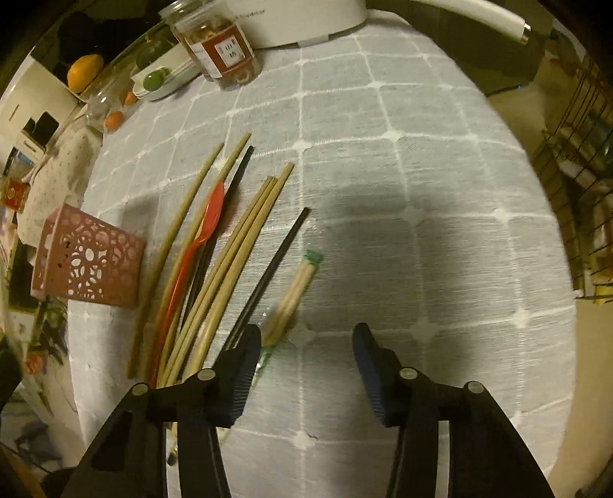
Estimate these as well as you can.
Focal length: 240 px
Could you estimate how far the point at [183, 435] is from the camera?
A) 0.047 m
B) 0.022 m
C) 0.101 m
A
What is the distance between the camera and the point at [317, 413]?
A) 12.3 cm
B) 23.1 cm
A
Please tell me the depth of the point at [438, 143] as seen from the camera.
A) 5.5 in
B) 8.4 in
A
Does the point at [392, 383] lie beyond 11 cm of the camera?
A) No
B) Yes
A
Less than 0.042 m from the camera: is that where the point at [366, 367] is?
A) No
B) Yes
A
